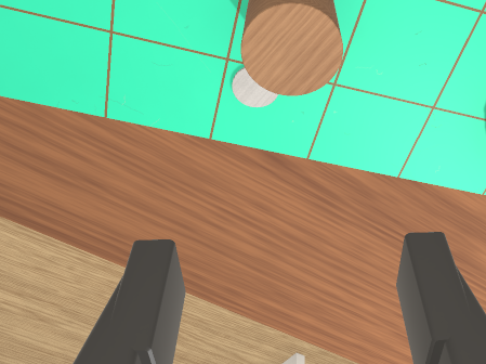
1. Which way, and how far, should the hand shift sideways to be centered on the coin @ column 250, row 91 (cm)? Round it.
2 cm to the left
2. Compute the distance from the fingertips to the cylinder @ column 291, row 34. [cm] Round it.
roughly 12 cm
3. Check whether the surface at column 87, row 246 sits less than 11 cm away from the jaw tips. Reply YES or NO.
NO
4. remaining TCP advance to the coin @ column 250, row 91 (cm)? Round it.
roughly 16 cm
